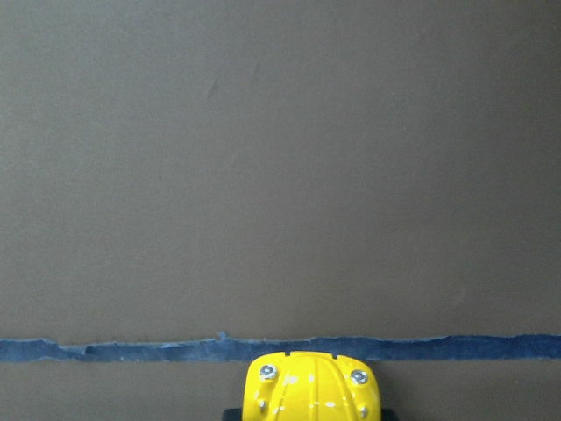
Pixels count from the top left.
Operator: The spot at pixel (372, 253) — depth (inches)?
Robot: Looks like 6.6 inches.
Operator: Give me the range from the camera to the spot at pixel (206, 361). In inches, please.
Robot: Estimated at 6.5 inches.
Operator: Estimate how far the spot at pixel (365, 42) lies from the spot at pixel (413, 123) in the physical scene. In inches, please.
Robot: They're about 1.6 inches apart.
